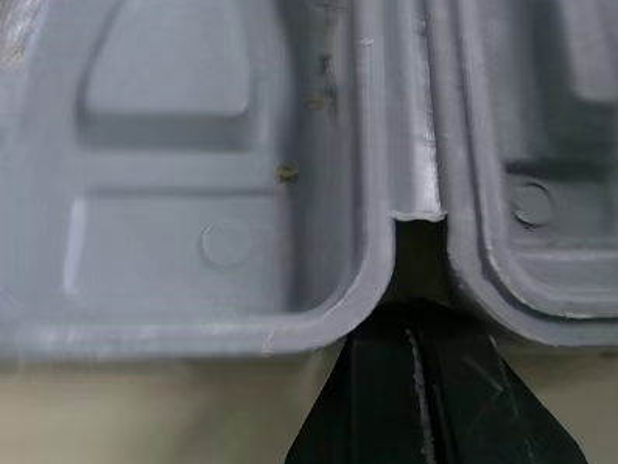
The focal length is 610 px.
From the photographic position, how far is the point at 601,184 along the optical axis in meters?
0.102

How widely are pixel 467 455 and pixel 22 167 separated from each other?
0.084 metres

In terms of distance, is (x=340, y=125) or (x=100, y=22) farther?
(x=100, y=22)

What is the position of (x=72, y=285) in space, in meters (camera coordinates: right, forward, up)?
(-0.037, 0.099, -0.009)

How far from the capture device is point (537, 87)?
0.351 ft

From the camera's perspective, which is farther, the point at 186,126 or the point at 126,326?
the point at 186,126

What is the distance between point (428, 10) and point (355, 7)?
0.010m

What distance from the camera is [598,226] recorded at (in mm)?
99

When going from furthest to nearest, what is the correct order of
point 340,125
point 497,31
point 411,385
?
point 497,31 → point 340,125 → point 411,385

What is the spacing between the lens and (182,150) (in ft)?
0.348

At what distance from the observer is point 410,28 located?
8.7 centimetres

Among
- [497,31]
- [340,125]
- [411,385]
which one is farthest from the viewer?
[497,31]

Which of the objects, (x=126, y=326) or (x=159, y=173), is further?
(x=159, y=173)

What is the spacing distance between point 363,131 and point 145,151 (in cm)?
4.3

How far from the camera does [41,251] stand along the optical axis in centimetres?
10.1

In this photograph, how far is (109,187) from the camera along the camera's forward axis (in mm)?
105

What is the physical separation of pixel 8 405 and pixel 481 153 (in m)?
0.081

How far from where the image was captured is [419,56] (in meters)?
0.086

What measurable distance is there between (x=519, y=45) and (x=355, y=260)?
0.060 metres

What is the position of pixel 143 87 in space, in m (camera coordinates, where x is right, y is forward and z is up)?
(-0.028, 0.108, 0.025)

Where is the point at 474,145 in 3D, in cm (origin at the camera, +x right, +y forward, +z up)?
(2.2, 8.1, 1.1)

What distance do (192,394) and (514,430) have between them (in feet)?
0.180

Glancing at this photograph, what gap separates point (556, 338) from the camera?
7.4 cm
